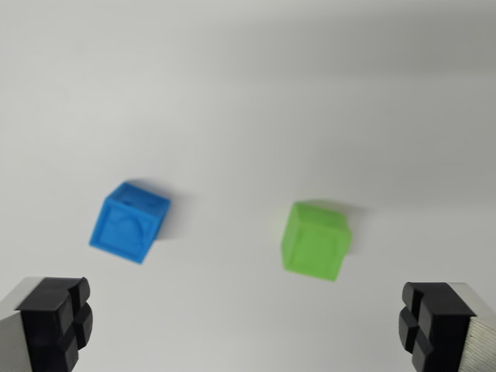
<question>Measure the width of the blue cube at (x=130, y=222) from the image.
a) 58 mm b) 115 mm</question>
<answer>a)</answer>
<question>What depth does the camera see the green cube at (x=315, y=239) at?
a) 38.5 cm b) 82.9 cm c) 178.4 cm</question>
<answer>a)</answer>
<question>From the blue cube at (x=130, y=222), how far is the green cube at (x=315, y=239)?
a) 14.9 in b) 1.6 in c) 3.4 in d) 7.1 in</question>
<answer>d)</answer>
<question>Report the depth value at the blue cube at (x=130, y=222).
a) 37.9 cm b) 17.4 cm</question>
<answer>a)</answer>
